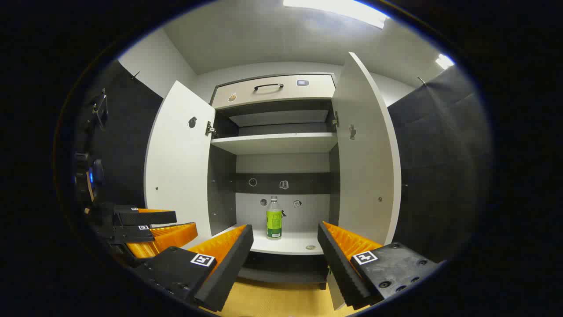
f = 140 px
How far away does the spot at [199, 237] sit from the point where this was shot?
Answer:
36.9 centimeters.
Find which of the spot at [275, 57] and the spot at [327, 219] lies farther from the camera.
Answer:
The spot at [275, 57].
camera to the spot at [275, 219] distance pls
Answer:
50.2 centimeters.
How far away does the spot at [174, 152] sit from the point where this was shot?
Answer:
31.5 centimeters.
Pick the nearer of the spot at [241, 97] and the spot at [280, 62].
Answer:
The spot at [241, 97].
